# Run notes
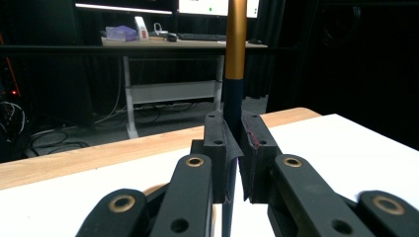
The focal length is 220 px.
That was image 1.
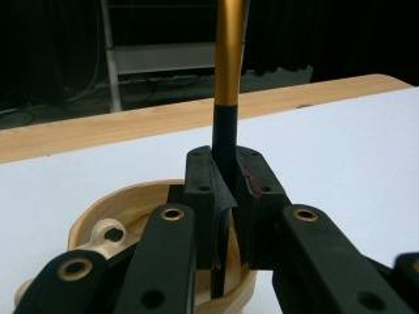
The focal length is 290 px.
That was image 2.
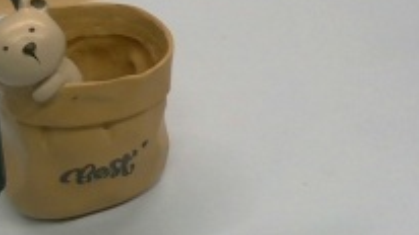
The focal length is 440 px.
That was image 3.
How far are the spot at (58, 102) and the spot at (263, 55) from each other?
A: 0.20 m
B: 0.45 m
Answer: A
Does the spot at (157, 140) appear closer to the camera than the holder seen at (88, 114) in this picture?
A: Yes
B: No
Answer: B
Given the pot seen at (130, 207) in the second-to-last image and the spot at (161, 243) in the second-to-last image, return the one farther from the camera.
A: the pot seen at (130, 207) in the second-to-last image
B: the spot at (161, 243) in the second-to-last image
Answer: A
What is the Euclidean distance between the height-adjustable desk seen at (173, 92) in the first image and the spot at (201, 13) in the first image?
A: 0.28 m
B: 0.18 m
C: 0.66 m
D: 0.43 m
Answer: C
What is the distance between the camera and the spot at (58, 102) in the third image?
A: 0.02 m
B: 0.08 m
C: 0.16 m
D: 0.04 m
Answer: C
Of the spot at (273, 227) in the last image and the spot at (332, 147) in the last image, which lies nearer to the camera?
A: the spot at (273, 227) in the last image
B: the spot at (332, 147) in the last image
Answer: A
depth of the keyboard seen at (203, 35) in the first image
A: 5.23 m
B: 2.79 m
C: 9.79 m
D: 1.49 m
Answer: D
